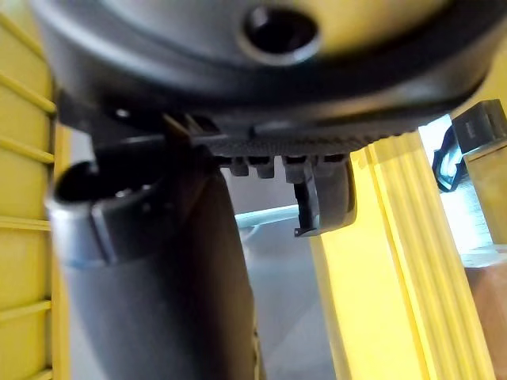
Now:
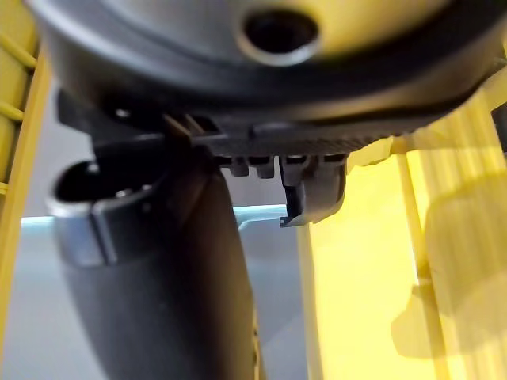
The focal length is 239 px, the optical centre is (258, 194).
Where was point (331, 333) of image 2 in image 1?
[341, 302]
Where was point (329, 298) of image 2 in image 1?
[338, 282]
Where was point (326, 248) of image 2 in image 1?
[333, 255]
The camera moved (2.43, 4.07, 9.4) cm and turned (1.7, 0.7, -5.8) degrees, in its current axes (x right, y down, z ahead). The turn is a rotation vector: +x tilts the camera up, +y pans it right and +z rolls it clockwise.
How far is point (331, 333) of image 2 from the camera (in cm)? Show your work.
Same point in image 1: (341, 302)
Lens distortion: small
Without the rotation = (341, 302) rotated by (-1.7, -0.7, 5.8) degrees = (327, 318)
Shift in y = 318 - 333 = -15 px
Pixels from centre = 318 - 194 = 124 px
Depth = (focal length * move down - pixels from centre * move ahead) / shift = (239 * 4.07 - 124 * 9.4) / (-15) = (972.73 - 1165.6) / (-15) = -192.87 / (-15) = 12.9 cm
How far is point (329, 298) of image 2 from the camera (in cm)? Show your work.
Same point in image 1: (338, 282)
Lens distortion: small
Without the rotation = (338, 282) rotated by (-1.7, -0.7, 5.8) degrees = (326, 297)
Shift in x = 326 - 329 = -3 px, too small to triangulate
Depth by eye ≈ 12.0 cm
